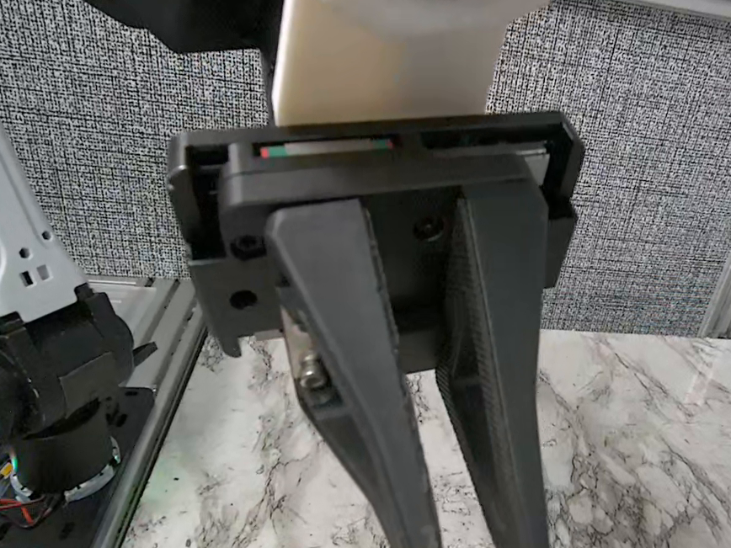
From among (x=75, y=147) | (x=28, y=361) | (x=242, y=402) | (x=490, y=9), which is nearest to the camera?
(x=490, y=9)

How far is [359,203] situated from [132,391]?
1.633 feet

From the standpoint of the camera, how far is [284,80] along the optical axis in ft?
0.436

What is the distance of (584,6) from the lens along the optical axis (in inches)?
24.94

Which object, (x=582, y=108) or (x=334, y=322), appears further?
(x=582, y=108)

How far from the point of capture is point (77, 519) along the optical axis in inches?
17.41

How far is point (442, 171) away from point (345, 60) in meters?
0.030

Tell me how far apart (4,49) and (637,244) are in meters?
0.765

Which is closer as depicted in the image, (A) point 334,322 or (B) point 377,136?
(A) point 334,322

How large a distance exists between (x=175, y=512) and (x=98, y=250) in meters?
0.408

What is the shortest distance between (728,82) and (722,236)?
20.1cm

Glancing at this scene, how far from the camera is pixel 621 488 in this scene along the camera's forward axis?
489mm

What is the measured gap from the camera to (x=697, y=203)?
28.50 inches

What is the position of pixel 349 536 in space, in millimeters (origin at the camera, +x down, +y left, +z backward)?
(196, 11, -442)

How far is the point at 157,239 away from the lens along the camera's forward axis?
0.766 m

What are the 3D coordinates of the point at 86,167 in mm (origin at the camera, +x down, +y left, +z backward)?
(-109, 307, -729)

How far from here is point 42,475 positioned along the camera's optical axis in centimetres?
44.7

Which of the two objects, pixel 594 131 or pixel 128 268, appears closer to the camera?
pixel 594 131

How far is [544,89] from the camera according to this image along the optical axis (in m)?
0.671

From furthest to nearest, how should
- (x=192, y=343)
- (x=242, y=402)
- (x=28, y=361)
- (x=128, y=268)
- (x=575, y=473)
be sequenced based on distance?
(x=128, y=268) > (x=192, y=343) > (x=242, y=402) > (x=575, y=473) > (x=28, y=361)

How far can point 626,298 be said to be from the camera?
0.787 metres

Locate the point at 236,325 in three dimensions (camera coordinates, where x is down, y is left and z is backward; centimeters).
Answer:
(1.4, 3.3, -16.2)

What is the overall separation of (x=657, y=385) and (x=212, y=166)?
64.3 cm
